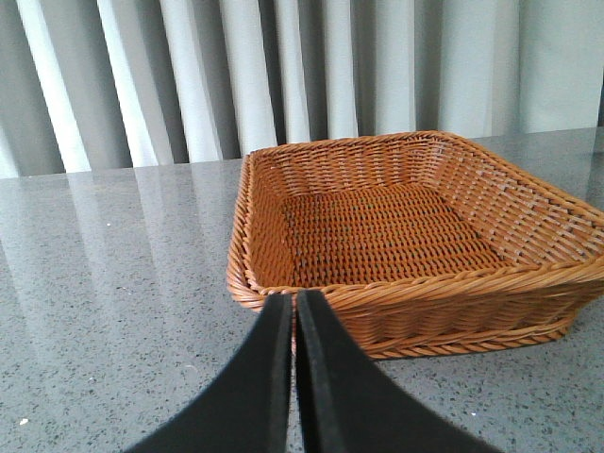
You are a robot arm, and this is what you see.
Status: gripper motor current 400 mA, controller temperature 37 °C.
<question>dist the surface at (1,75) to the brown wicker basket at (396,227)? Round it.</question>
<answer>About 0.66 meters</answer>
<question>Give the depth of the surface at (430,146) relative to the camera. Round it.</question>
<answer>About 0.54 meters</answer>
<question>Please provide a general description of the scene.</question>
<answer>An empty brown woven basket rests on a grey speckled surface. Pale vertical folds or panels stand in the background, and a dark, narrow shape extends upward from the bottom edge of the image.</answer>
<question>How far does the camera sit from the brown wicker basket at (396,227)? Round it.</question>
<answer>About 0.43 meters</answer>
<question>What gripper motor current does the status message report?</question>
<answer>400 mA</answer>
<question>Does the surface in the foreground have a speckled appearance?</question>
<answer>Yes, it is speckled.</answer>
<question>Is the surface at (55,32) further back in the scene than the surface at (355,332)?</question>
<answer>Yes</answer>
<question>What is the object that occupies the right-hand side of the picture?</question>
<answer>A brown woven basket</answer>
